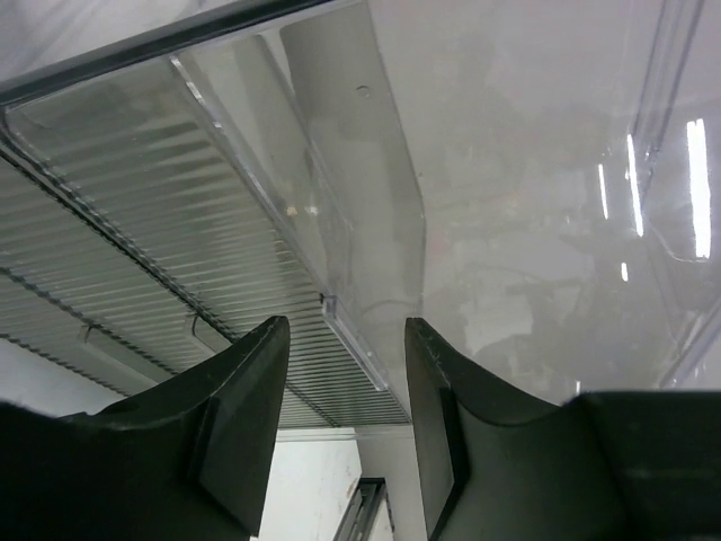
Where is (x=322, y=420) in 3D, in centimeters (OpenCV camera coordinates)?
(-2.4, 8.5, 25.8)

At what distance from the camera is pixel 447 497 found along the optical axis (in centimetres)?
8.0

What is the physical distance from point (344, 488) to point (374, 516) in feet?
0.400

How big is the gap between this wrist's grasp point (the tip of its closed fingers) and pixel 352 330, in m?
0.014

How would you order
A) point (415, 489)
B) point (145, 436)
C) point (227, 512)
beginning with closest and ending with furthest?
point (145, 436)
point (227, 512)
point (415, 489)

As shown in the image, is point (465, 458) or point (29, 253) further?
point (29, 253)

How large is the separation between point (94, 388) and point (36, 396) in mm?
30

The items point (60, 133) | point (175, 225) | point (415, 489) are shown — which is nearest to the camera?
point (60, 133)

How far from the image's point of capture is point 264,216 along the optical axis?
0.128m

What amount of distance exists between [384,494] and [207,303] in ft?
2.120

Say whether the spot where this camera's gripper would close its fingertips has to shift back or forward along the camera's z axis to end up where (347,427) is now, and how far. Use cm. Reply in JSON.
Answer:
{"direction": "forward", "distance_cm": 11.6}

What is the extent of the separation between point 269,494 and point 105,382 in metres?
0.214

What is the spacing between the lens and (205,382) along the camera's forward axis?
0.288 ft

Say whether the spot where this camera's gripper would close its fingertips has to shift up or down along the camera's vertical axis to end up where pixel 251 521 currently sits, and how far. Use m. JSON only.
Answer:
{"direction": "down", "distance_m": 0.040}

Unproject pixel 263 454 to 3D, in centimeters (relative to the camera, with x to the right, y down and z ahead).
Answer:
(-2.6, 4.6, 11.3)

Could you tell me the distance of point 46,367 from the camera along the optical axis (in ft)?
0.665

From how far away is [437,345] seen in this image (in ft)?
0.372

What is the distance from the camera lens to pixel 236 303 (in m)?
0.160

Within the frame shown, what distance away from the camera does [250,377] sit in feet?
0.326

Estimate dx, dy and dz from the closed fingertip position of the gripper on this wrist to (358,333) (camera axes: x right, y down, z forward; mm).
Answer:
(4, 5, 19)

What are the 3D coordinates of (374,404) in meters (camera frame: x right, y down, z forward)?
(0.006, 0.067, 0.232)

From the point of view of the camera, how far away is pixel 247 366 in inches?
3.87

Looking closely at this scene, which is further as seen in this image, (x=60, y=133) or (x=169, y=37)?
(x=60, y=133)

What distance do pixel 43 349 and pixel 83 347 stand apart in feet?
0.104

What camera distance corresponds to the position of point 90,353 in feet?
0.650

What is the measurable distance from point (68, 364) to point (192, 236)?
0.128 m
